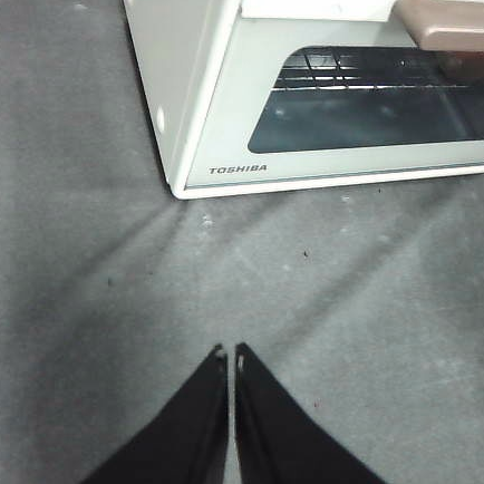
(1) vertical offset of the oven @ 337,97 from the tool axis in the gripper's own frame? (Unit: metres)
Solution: 0.032 m up
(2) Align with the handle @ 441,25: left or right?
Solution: Right
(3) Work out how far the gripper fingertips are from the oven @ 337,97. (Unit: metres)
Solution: 0.352 m
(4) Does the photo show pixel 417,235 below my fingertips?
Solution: No
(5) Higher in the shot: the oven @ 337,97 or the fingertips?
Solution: The oven @ 337,97
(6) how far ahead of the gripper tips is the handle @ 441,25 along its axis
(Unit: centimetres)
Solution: 12.7 cm
